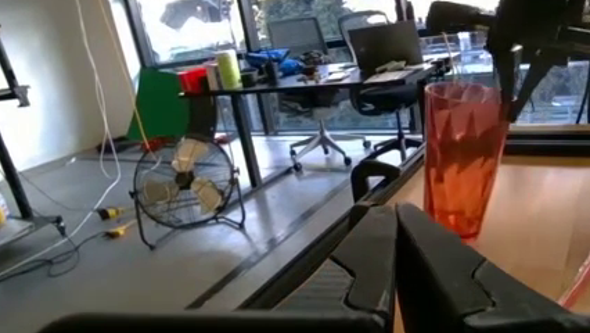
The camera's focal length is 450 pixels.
In this image, the depth of pixel column 39, row 4 is roughly 15 ft.
The camera's distance to pixel column 280, row 18 comes out to 13 ft.
From the lens, pixel column 551, row 192 is about 2 ft away.
